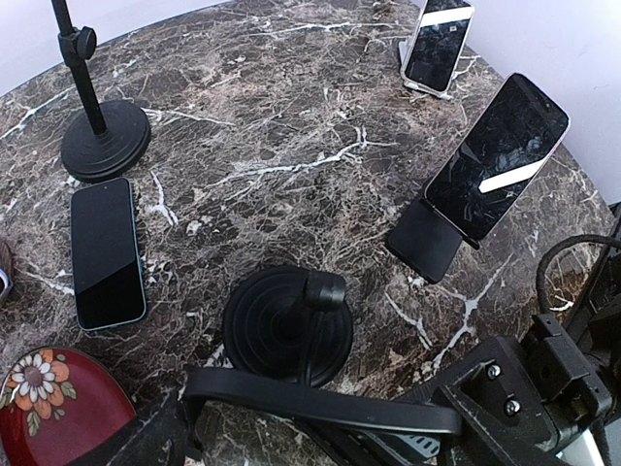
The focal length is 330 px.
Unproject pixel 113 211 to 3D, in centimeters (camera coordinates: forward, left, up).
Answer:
(28.8, 18.5, 2.2)

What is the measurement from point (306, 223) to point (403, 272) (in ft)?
0.352

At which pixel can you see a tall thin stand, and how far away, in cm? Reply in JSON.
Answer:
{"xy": [98, 136], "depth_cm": 30.6}

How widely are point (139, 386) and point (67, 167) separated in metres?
0.243

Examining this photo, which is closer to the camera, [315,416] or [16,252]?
[315,416]

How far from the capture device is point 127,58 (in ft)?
1.271

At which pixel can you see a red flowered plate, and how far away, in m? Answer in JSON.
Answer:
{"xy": [53, 409], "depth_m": 0.206}

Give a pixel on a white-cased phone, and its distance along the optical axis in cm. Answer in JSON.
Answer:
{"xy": [439, 44], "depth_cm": 38.2}

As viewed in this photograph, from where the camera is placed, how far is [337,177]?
351 millimetres

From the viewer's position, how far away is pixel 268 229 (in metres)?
0.315

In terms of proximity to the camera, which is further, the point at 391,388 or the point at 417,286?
the point at 417,286

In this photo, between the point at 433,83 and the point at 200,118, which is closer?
the point at 200,118

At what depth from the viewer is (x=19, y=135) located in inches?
12.39

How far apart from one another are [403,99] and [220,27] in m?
0.298

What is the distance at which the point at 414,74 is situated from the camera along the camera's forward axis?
0.408 m

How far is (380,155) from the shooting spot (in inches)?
14.68

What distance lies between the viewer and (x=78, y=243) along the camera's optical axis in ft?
0.884

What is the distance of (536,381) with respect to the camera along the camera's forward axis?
4.68 inches

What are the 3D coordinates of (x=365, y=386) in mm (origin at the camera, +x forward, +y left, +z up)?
(268, -55, -134)

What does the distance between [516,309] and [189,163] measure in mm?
397
